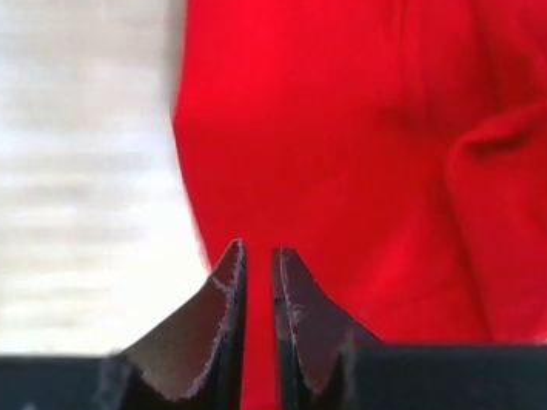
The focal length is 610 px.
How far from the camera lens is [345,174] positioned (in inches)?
10.94

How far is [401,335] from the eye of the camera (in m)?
0.311

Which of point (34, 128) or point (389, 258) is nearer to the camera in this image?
point (34, 128)

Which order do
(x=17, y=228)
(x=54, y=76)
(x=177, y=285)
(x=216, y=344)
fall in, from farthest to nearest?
1. (x=177, y=285)
2. (x=17, y=228)
3. (x=54, y=76)
4. (x=216, y=344)

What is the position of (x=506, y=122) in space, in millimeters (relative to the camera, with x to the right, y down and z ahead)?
(109, -39, 281)

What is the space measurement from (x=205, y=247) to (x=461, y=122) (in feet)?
0.438

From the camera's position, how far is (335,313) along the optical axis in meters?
0.101

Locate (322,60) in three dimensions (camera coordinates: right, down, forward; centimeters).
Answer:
(2.1, -6.1, 25.6)

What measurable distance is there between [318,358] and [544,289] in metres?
0.256

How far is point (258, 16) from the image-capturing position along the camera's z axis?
240 millimetres

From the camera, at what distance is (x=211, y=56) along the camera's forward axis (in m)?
0.244

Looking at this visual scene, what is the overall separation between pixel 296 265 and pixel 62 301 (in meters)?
0.186

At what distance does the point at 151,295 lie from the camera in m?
0.289

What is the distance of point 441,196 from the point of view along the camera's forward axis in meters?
0.289

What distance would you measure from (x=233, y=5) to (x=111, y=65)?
55 mm

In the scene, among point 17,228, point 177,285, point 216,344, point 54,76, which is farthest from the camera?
point 177,285

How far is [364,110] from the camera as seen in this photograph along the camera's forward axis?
0.270m

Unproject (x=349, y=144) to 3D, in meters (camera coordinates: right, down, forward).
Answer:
(0.034, -0.028, 0.275)

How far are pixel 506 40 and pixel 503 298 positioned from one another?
12.5 cm

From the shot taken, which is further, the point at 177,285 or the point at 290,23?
the point at 177,285

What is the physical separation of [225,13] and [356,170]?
93 mm

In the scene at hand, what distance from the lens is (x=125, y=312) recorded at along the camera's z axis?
29.0 centimetres

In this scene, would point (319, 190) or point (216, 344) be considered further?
point (319, 190)
